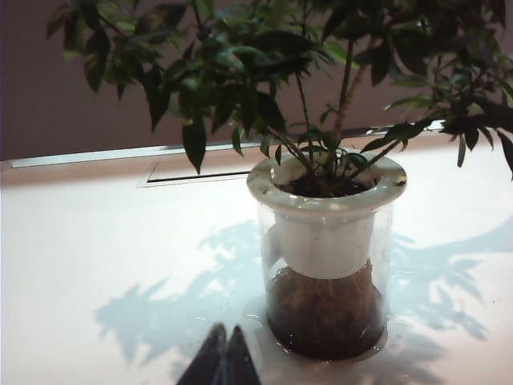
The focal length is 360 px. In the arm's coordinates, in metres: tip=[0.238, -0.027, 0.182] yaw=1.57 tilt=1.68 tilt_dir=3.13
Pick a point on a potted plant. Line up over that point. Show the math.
Potted plant: pixel (422, 48)
Spot straight below the gripper: below the picture
Offset right in the picture ≈ 0.095 m
Offset up in the picture ≈ 0.127 m
Picture right, in the arm's axes = (cos(yaw), sin(yaw)) = (cos(1.57), sin(1.57)) = (0.001, 1.000)
Picture up, in the arm's axes = (-sin(yaw), cos(yaw)) = (-1.000, 0.001)
Move = offset right × picture right + offset up × picture up = 0.095 × (0.001, 1.000) + 0.127 × (-1.000, 0.001) = (-0.127, 0.095) m
New position = tip + move = (0.238, -0.027) + (-0.127, 0.095) = (0.111, 0.068) m
Length of the move = √((-0.127)² + 0.095²) = 0.159 m
Lined up before the move (within 0.02 m)? 0.159 ≥ 0.02, so no
